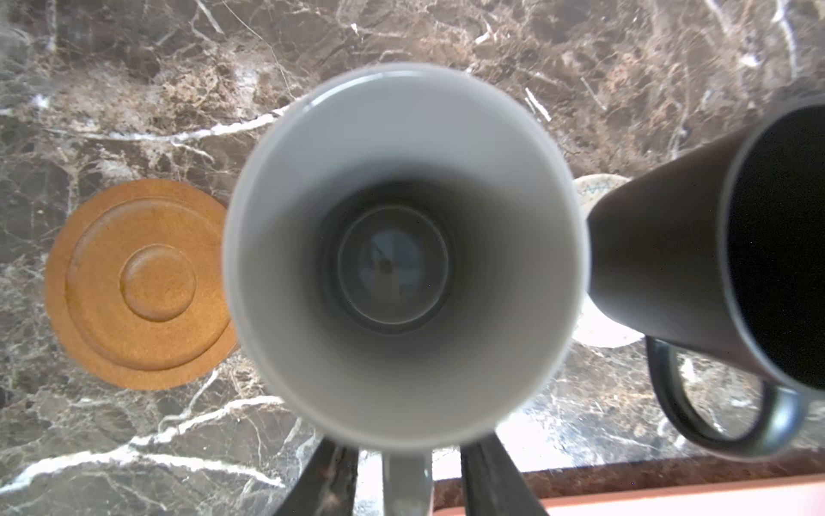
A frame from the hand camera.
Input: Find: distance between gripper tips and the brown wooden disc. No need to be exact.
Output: About 169 mm
